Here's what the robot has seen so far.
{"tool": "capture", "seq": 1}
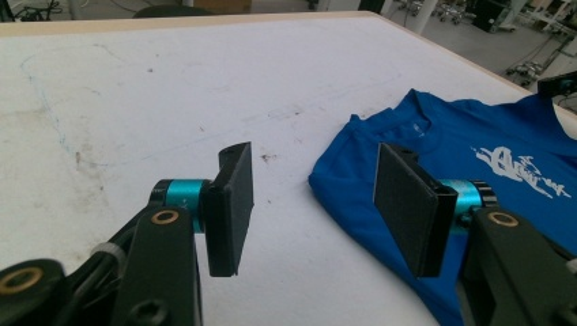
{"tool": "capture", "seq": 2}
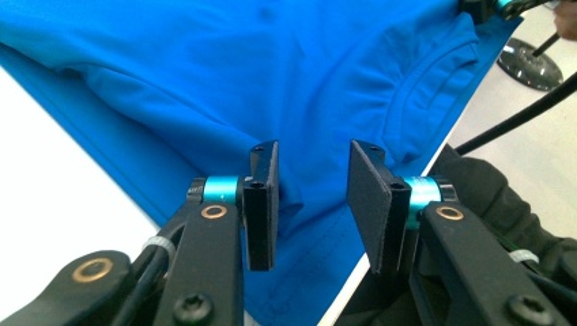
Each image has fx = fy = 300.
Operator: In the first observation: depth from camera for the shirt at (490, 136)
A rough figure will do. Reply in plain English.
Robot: Around 34 cm.
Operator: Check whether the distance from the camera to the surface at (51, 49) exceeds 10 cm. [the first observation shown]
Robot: yes
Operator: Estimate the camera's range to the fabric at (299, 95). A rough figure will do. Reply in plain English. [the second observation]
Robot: Depth: 17 cm.
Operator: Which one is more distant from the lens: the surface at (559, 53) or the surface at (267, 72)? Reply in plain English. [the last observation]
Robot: The surface at (559, 53), by depth.
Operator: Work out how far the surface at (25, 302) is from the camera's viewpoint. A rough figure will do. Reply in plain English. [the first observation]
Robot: The camera is 5 cm from the surface at (25, 302).
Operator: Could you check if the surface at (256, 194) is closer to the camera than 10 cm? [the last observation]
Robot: yes
